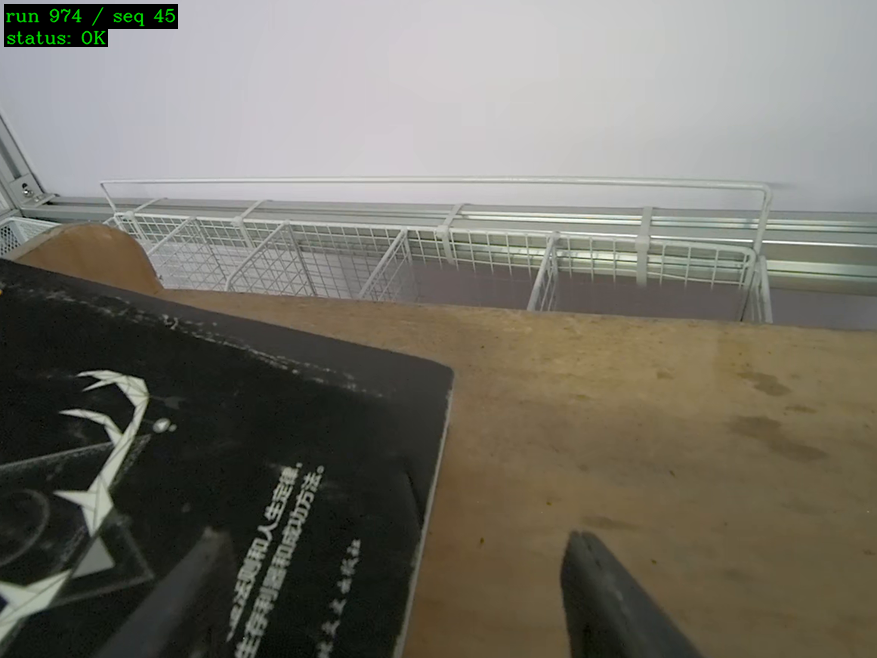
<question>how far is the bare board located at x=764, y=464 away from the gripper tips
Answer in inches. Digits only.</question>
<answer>4.4</answer>
